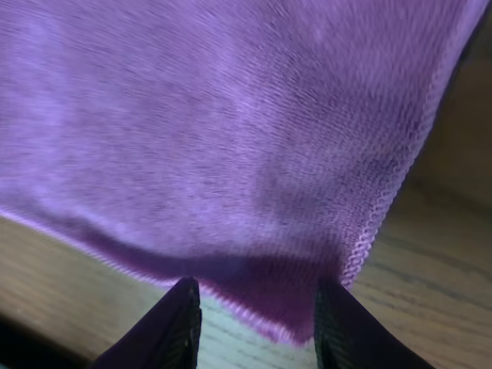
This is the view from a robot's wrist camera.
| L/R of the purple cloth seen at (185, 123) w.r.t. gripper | left |
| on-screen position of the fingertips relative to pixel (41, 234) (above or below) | below |
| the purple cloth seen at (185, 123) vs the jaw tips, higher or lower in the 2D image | higher |
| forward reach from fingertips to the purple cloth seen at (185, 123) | 2.0 in |
